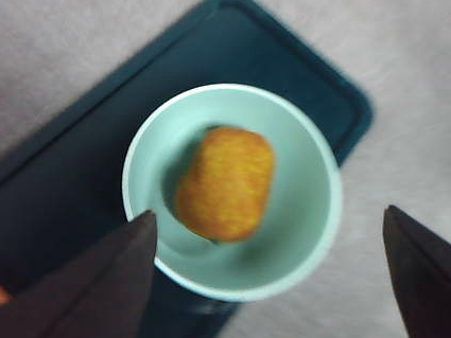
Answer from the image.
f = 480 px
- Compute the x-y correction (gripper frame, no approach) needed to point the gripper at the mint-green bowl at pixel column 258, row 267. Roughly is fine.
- 1 cm to the left / 11 cm down.
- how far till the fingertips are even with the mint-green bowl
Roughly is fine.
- Roughly 12 cm.
